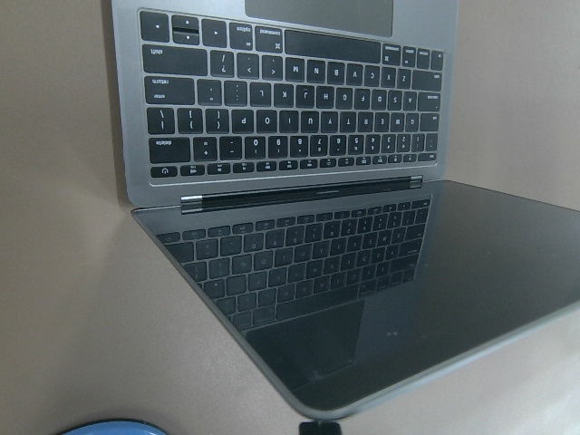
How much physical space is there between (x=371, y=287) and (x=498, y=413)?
557 millimetres

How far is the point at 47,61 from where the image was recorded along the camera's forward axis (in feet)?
0.78

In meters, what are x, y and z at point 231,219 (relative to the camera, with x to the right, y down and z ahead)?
(-0.036, 0.000, 0.261)

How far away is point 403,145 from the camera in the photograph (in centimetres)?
38.5

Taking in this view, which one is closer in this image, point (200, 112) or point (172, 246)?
point (172, 246)

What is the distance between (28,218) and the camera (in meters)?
0.25

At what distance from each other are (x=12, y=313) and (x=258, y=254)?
0.534 feet

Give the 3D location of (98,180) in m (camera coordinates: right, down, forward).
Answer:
(-0.120, -0.025, 0.264)

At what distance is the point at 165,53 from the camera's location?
262 millimetres

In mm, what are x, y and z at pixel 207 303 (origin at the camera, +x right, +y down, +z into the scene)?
(-32, 32, 160)

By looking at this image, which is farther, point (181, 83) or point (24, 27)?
point (181, 83)

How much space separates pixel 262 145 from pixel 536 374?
0.59 m

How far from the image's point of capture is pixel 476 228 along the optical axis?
259 millimetres

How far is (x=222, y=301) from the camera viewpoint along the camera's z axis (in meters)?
0.16

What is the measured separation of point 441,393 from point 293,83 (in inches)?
16.23

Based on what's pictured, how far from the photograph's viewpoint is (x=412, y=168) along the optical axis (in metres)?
0.40

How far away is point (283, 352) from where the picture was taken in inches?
5.18

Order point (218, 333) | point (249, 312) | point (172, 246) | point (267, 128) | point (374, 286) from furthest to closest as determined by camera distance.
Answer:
point (218, 333) → point (267, 128) → point (172, 246) → point (374, 286) → point (249, 312)

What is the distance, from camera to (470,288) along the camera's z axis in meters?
0.18

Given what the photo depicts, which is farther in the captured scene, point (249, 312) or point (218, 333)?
point (218, 333)

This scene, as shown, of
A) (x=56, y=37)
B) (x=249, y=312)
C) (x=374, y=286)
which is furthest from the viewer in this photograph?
(x=56, y=37)

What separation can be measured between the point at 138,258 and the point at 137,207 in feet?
0.12

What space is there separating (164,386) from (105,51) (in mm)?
234
